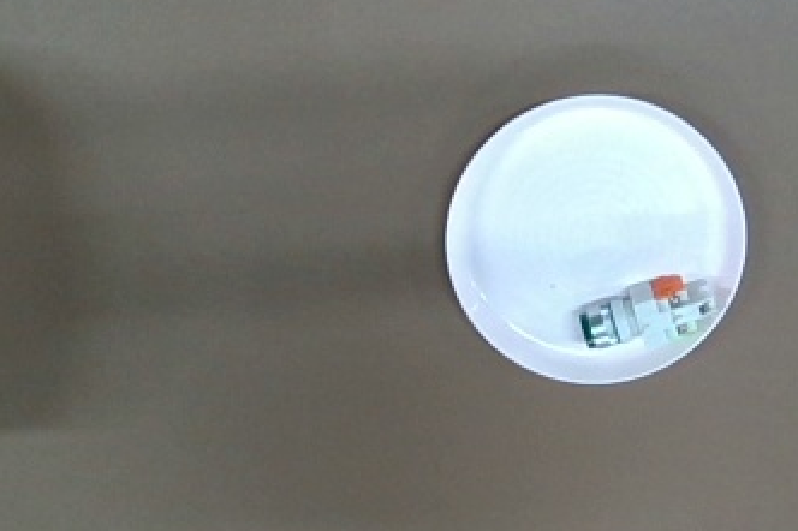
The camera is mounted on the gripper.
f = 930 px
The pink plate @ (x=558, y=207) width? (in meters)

Roughly 0.187 m

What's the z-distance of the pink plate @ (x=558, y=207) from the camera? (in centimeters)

Roughly 58.1 cm

